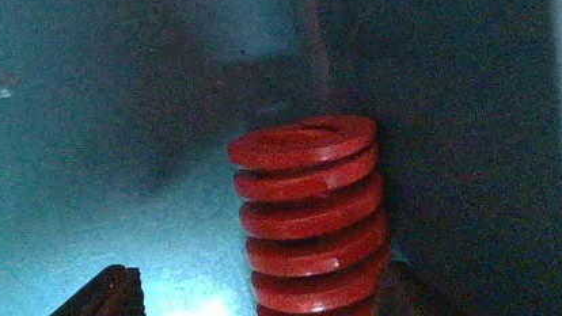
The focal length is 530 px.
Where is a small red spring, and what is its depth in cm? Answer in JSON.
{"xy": [312, 219], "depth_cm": 9.4}
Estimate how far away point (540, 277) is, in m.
0.067
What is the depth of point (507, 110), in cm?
6.8
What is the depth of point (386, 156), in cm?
10.4
